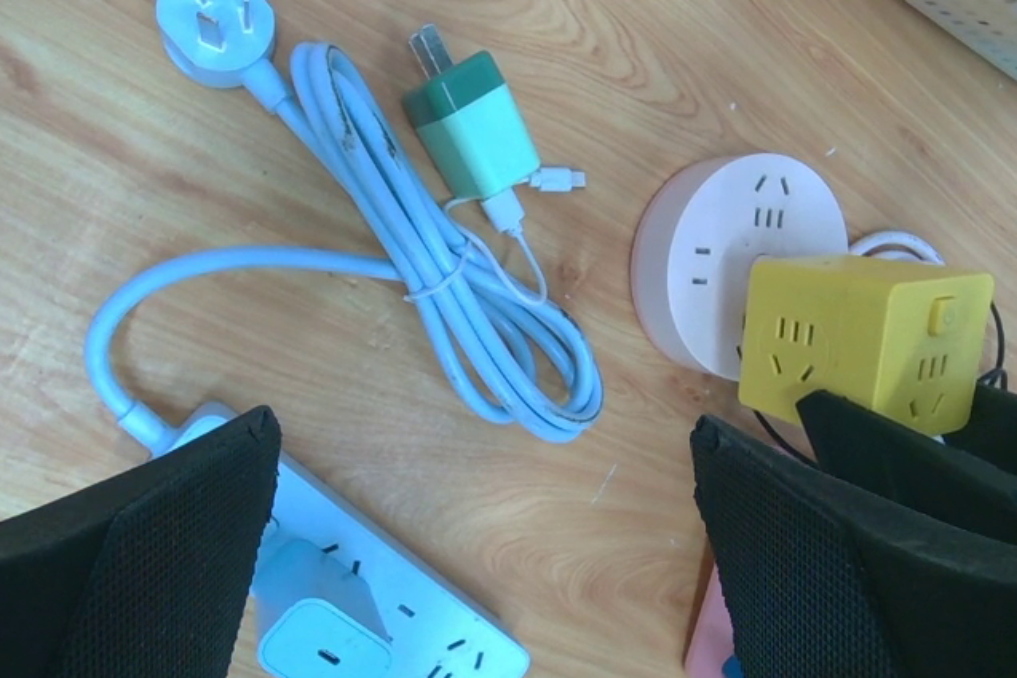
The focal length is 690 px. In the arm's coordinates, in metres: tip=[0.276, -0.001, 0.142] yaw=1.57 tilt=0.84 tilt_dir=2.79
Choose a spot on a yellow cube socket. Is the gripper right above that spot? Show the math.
Yellow cube socket: at (864, 326)
Where the gripper would land: (365, 354)
Error right in the picture ≈ 0.143 m
Error up in the picture ≈ 0.018 m
Picture right, in the arm's axes = (cos(yaw), sin(yaw)) = (cos(1.57), sin(1.57)) = (0.001, 1.000)
Picture up, in the arm's axes = (-sin(yaw), cos(yaw)) = (-1.000, 0.001)
Move = error right * picture right + error up * picture up = 0.143 * (0.001, 1.000) + 0.018 * (-1.000, 0.001) = (-0.018, 0.143) m
New position = tip + move = (0.276, -0.001) + (-0.018, 0.143) = (0.258, 0.142) m
Length of the move = sqrt((-0.018)^2 + 0.143^2) = 0.144 m
Lined up (within 0.02 m)? 0.144 >= 0.02, so no
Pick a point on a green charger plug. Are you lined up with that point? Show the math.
Green charger plug: at (460, 107)
Where the gripper would land: (365, 354)
Error right in the picture ≈ 0.023 m
Error up in the picture ≈ 0.088 m
Picture right, in the arm's axes = (cos(yaw), sin(yaw)) = (cos(1.57), sin(1.57)) = (0.001, 1.000)
Picture up, in the arm's axes = (-sin(yaw), cos(yaw)) = (-1.000, 0.001)
Move = error right * picture right + error up * picture up = 0.023 * (0.001, 1.000) + 0.088 * (-1.000, 0.001) = (-0.088, 0.023) m
New position = tip + move = (0.276, -0.001) + (-0.088, 0.023) = (0.188, 0.022) m
Length of the move = sqrt((-0.088)^2 + 0.023^2) = 0.091 m
Lined up (within 0.02 m)? 0.091 >= 0.02, so no
